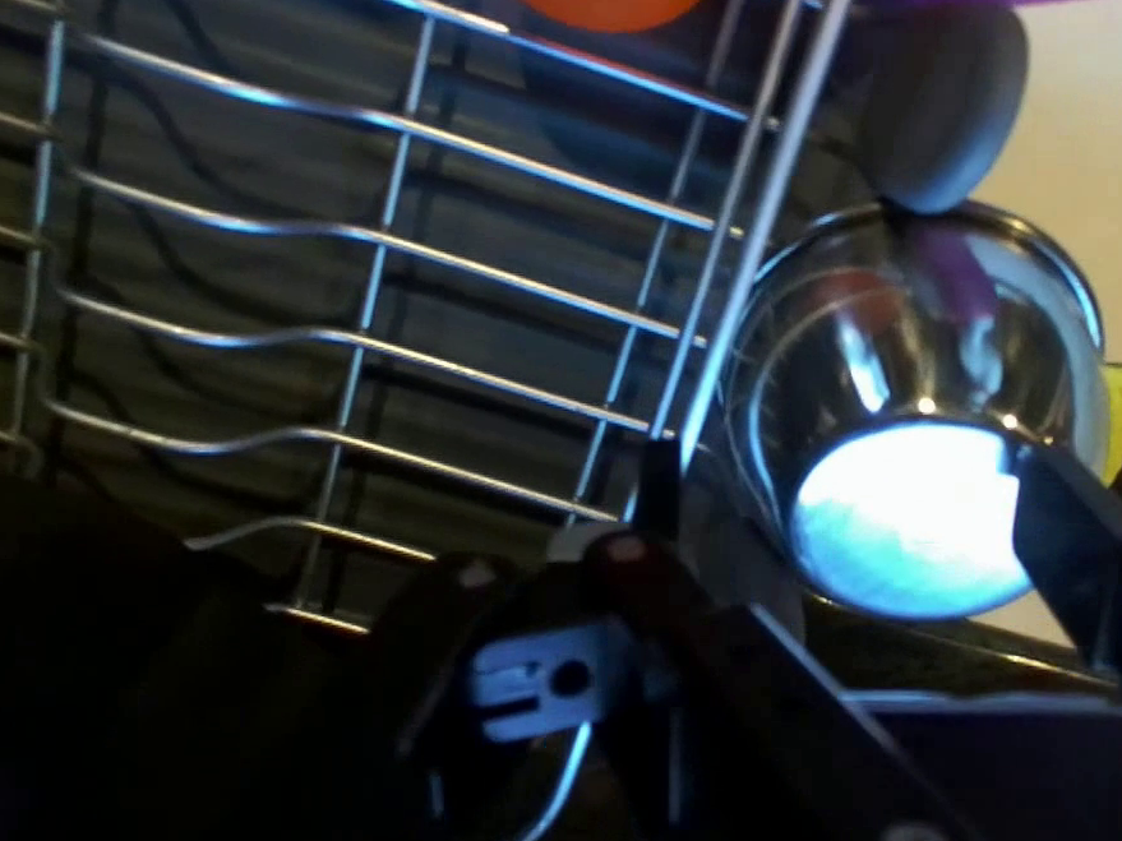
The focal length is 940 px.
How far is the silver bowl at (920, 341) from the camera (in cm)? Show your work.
Real span ≈ 8.0 cm
Opposite edges: (724, 416), (1108, 407)
Span in pixels = √((1108 − 724)² + (416 − 407)²) = 384 px
Distance from the camera = focal length × real span ÷ span in pixels = 940 × 8.0 ÷ 384 = 19.6 cm
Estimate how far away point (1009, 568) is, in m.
0.184
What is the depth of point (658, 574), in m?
0.117
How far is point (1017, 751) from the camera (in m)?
0.090
